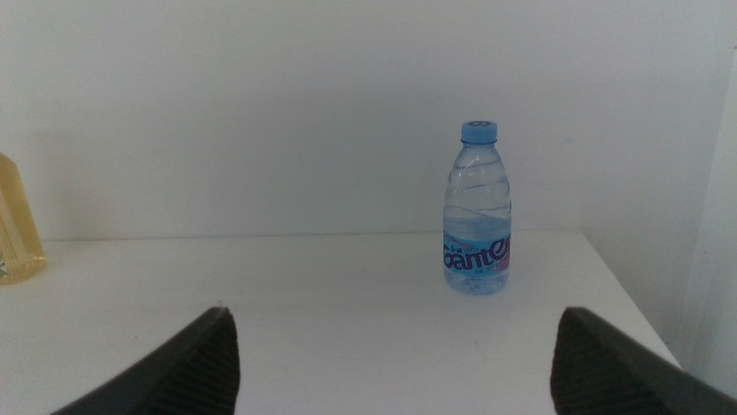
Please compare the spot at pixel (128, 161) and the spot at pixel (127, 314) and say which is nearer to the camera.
Pretty sure it's the spot at pixel (127, 314).
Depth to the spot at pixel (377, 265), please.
About 57.6 centimeters from the camera.
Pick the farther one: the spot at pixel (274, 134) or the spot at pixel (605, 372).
Looks like the spot at pixel (274, 134).
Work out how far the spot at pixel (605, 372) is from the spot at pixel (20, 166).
73.9 centimeters or so.
